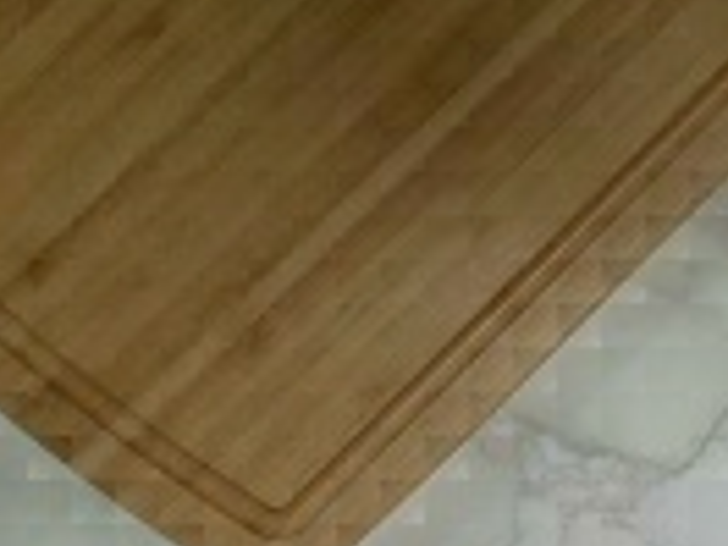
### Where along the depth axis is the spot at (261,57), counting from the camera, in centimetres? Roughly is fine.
It's about 53 cm away.

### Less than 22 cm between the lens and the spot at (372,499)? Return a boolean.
False

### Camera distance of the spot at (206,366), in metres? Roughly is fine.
0.53 m.

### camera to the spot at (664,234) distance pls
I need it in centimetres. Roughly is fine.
That's 52 cm.

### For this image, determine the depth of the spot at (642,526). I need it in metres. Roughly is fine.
About 0.53 m from the camera.

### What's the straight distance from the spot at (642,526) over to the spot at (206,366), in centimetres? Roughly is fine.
It's about 14 cm.

